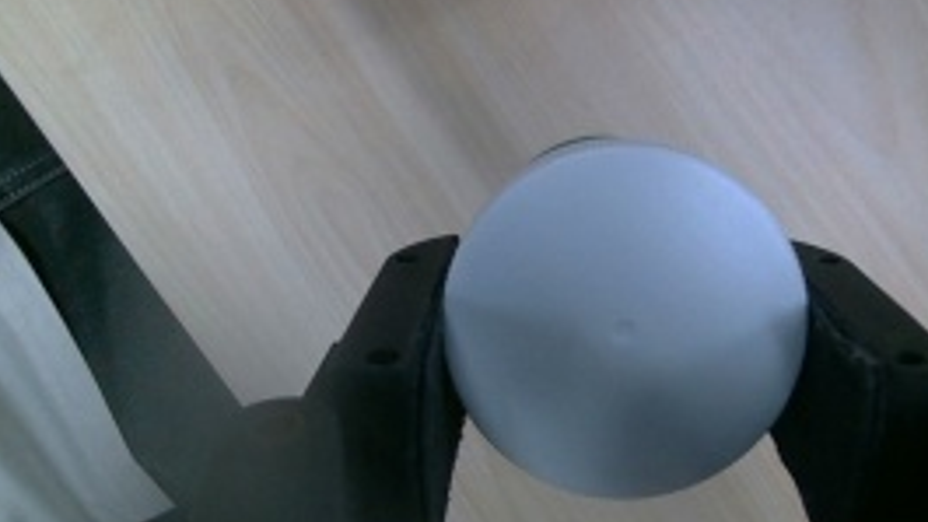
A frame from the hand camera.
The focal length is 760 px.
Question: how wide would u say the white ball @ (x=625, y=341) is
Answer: 4.1 cm

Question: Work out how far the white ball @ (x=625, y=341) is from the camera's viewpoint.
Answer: 8.4 cm

